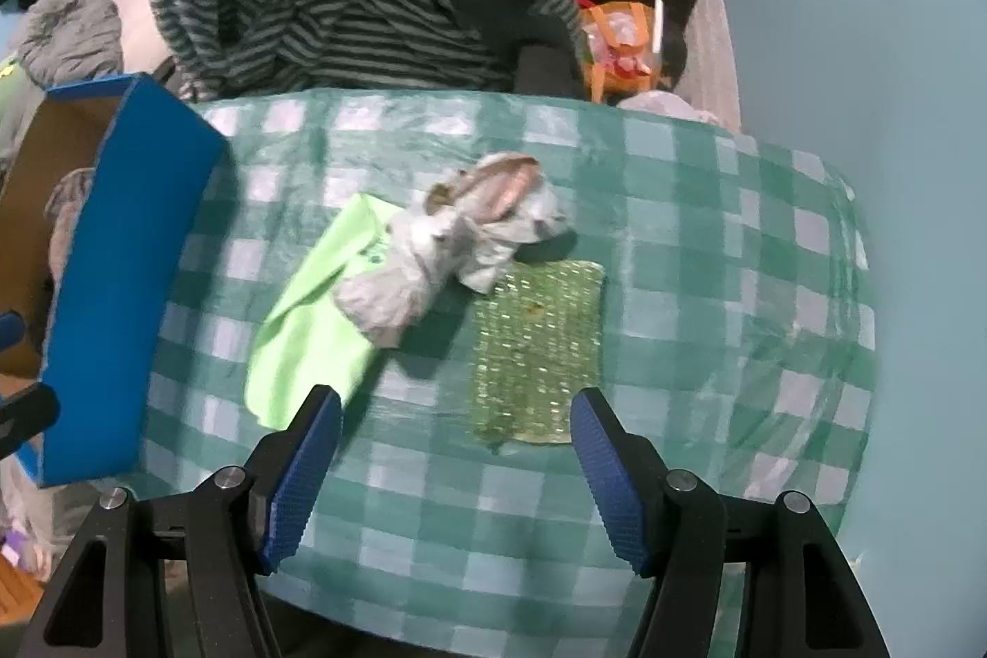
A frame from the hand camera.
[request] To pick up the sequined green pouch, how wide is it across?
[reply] 7.3cm
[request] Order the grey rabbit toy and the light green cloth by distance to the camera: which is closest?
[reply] the grey rabbit toy
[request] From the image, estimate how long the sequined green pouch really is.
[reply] 10.7cm
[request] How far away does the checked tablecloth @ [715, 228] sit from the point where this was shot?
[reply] 24.1cm
